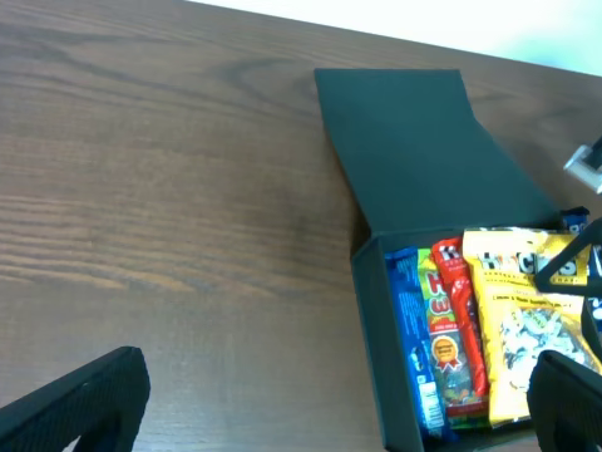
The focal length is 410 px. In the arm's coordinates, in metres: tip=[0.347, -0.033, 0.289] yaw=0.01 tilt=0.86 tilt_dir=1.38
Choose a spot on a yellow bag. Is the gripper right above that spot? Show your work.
Yellow bag: pixel (528, 319)
Where the gripper would land: (258, 382)
Error right in the image ~ 0.227 m
Error up in the image ~ 0.053 m
Image right, in the arm's axes = (cos(yaw), sin(yaw)) = (cos(0.01), sin(0.01)) = (1.000, 0.010)
Image up, in the arm's axes = (-sin(yaw), cos(yaw)) = (-0.010, 1.000)
Move = error right * image right + error up * image up = 0.227 * (1.000, 0.010) + 0.053 * (-0.010, 1.000) = (0.226, 0.055) m
Target = tip + move = (0.347, -0.033) + (0.226, 0.055) = (0.573, 0.022) m
Distance to move = sqrt(0.226**2 + 0.055**2) = 0.233 m
Lined up (within 0.02 m)? 0.233 >= 0.02, so no
